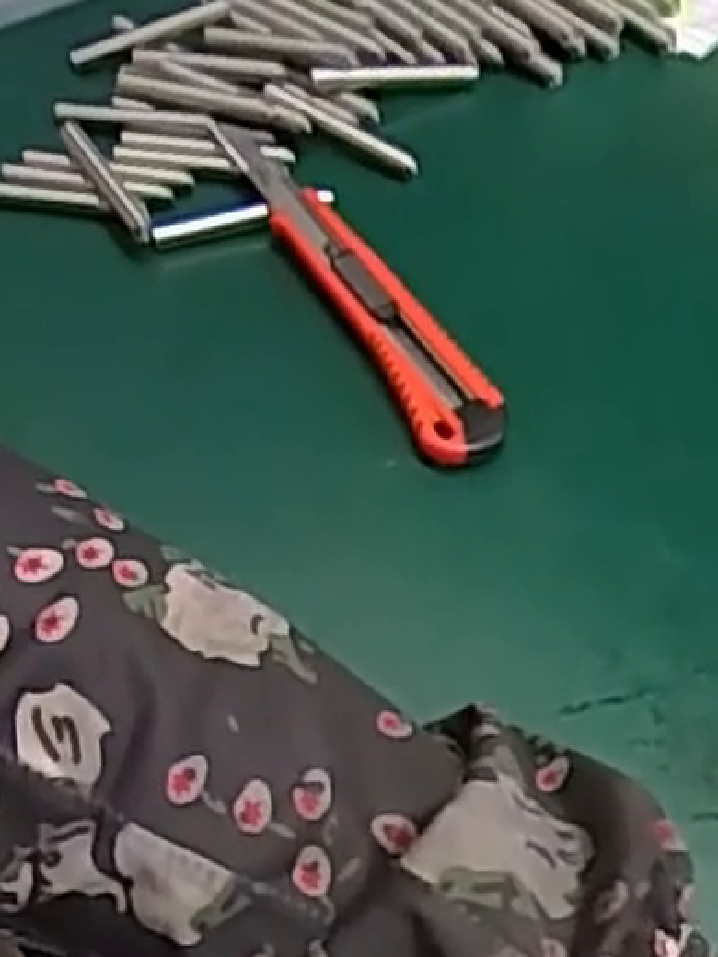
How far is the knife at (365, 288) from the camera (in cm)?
42.5
